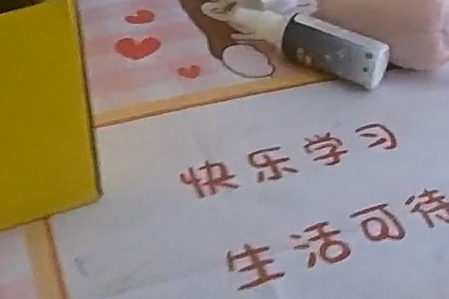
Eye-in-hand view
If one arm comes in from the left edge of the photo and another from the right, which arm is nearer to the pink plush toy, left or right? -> right
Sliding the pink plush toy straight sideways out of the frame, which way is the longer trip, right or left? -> left
